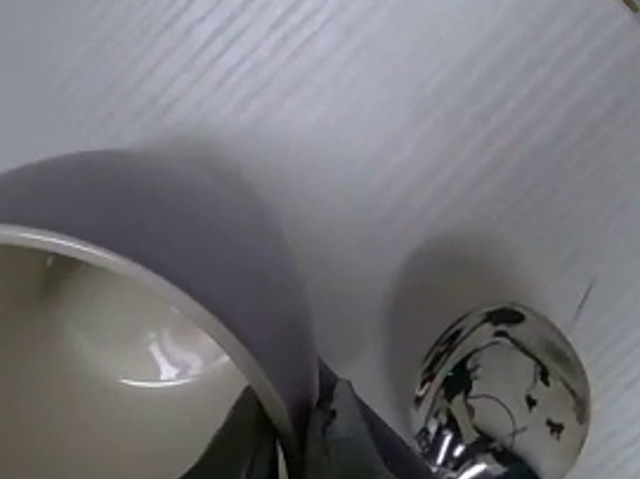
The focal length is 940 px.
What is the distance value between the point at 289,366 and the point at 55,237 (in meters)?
0.04

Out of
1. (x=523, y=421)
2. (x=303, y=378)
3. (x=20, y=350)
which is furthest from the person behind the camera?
(x=523, y=421)

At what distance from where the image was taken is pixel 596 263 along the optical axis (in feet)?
0.72

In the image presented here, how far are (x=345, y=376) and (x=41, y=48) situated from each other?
0.351 feet

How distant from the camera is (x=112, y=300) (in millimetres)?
191

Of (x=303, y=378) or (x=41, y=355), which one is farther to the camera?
(x=41, y=355)

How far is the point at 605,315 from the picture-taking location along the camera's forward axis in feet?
0.73

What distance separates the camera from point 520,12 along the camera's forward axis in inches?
8.31

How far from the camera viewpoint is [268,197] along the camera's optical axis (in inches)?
8.81

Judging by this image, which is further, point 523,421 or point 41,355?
point 523,421

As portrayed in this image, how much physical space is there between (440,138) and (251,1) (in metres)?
0.05

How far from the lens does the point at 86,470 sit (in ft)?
0.59

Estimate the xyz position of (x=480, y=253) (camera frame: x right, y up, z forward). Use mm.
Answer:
(38, -3, 222)

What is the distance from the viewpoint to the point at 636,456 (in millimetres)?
229

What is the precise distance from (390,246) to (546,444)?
0.192ft

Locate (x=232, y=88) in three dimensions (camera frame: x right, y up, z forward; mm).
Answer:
(-20, 35, 220)

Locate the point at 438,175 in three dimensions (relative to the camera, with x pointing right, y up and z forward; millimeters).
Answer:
(28, 15, 220)

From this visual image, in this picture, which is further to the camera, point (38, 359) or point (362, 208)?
point (362, 208)

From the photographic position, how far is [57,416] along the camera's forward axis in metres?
0.18

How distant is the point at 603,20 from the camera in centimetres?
21.0

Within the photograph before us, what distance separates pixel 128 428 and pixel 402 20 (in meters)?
0.11

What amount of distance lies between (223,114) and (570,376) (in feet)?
0.33

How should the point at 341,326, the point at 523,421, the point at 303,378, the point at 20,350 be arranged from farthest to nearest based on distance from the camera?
the point at 341,326 → the point at 523,421 → the point at 20,350 → the point at 303,378
